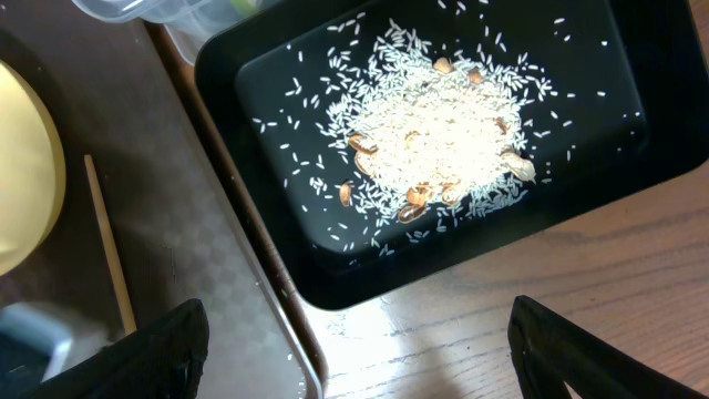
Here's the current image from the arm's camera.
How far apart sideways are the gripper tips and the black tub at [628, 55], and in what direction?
right by 18.1 centimeters

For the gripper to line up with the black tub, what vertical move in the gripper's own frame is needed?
up by 5.9 centimeters

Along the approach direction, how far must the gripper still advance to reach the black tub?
18.1 centimeters

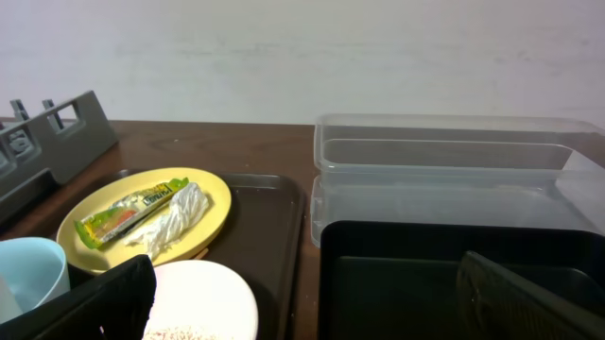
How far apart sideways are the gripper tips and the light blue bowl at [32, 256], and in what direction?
left by 24.2 centimeters

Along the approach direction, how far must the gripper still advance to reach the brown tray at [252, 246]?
19.4 centimeters

